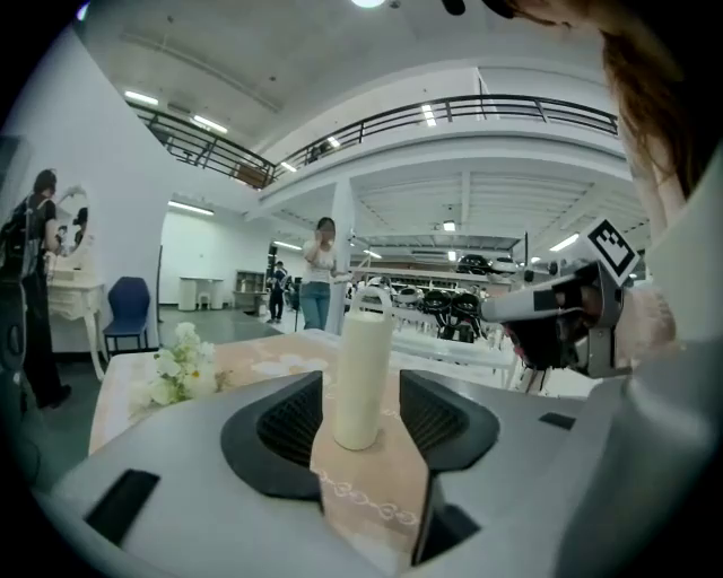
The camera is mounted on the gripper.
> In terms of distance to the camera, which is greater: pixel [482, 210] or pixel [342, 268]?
pixel [482, 210]
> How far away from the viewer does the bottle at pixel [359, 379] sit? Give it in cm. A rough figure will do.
18
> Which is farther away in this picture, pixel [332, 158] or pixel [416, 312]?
pixel [332, 158]
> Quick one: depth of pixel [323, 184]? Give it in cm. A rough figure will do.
231
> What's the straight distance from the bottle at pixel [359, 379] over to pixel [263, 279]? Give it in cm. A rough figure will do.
548
